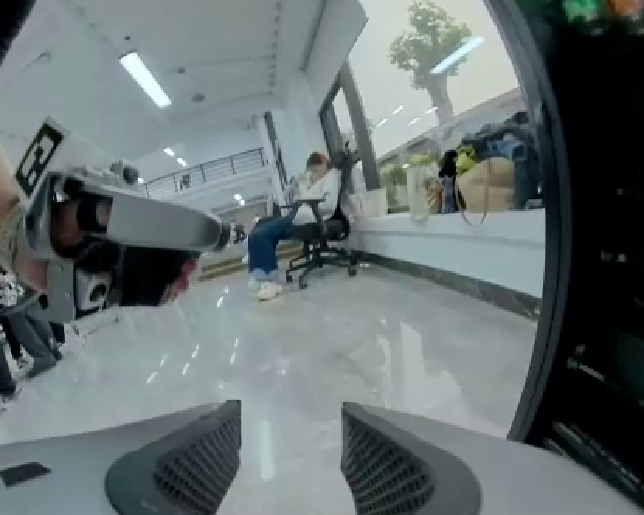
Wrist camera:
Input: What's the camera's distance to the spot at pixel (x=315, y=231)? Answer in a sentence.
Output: Measured from the camera, the spot at pixel (x=315, y=231) is 179.3cm away.
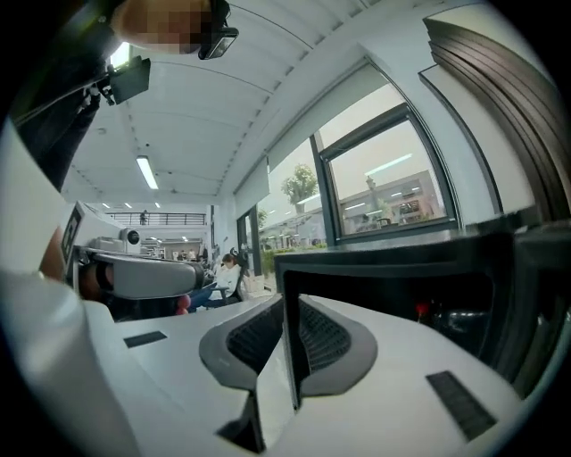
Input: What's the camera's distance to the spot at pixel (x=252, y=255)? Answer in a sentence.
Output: Measured from the camera, the spot at pixel (x=252, y=255) is 241.3cm away.
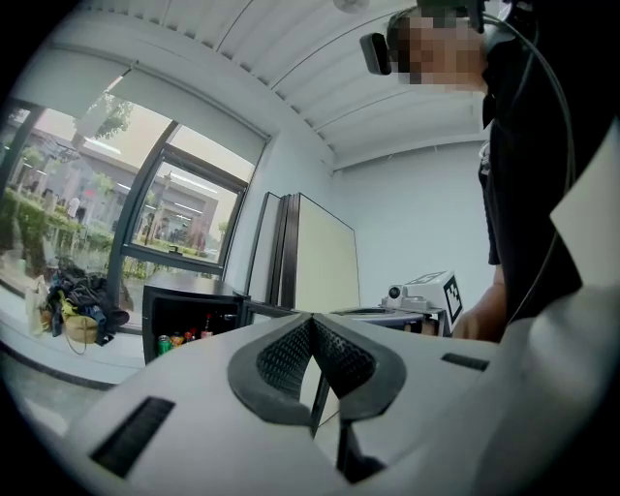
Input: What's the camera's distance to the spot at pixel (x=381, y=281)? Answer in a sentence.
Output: Measured from the camera, the spot at pixel (x=381, y=281) is 138.2cm away.
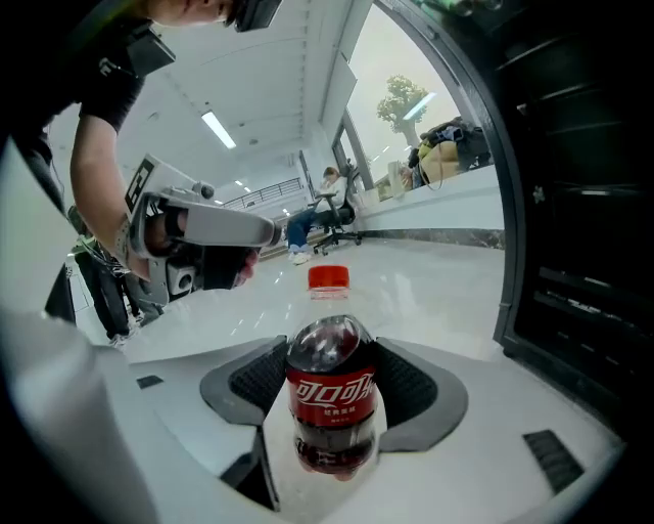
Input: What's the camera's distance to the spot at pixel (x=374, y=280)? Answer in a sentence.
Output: Measured from the camera, the spot at pixel (x=374, y=280) is 68.2cm away.
